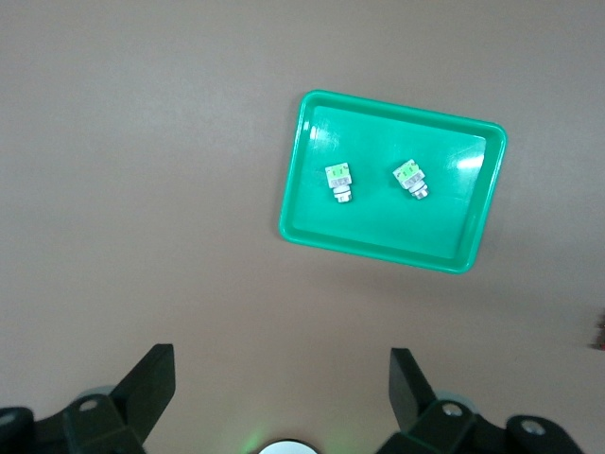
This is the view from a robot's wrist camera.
If I drew a straight line from the green tray at (378,235) to the surface at (196,61), how long would it be? [millimeters]
=> Approximately 426 millimeters
Quick one: depth of the green tray at (378,235)? [millimeters]
=> Approximately 642 millimeters
distance camera the surface at (356,72)
[millimeters]
=> Approximately 596 millimeters
How far into the scene is the surface at (28,200), counting from the camera? [millimeters]
=> Approximately 659 millimeters
